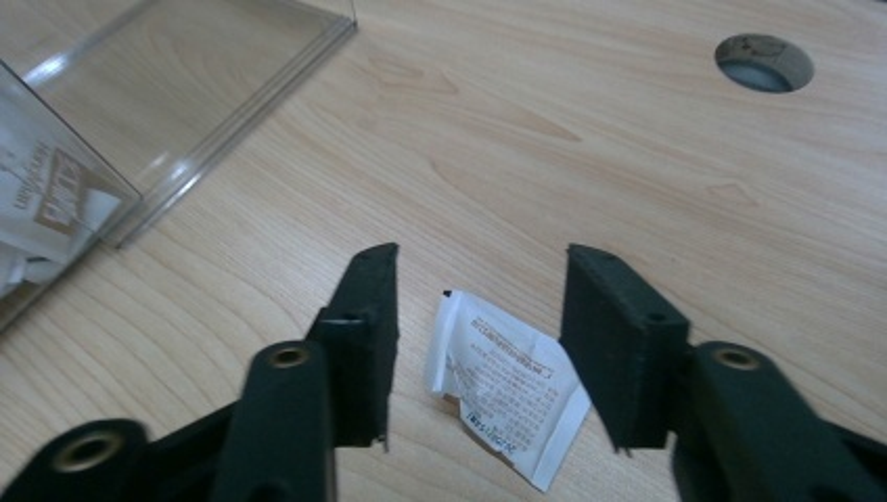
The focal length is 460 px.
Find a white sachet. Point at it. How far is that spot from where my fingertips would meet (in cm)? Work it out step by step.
Where the fingertips would meet: at (478, 277), depth ≈ 11.2 cm
White sachet: at (501, 367), depth ≈ 16.7 cm
Forward = object depth − fingertip depth = 16.7 − 11.2 = 5.5 cm
Right of the fingertips ≈ 1.3 cm
Down from the fingertips ≈ 3.6 cm
Straight-line distance = √(forward² + right² + down²) = √(5.5² + 1.3² + 3.6²) = 6.7 cm
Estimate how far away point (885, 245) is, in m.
0.190
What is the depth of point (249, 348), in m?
0.184
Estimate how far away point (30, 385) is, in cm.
18.2
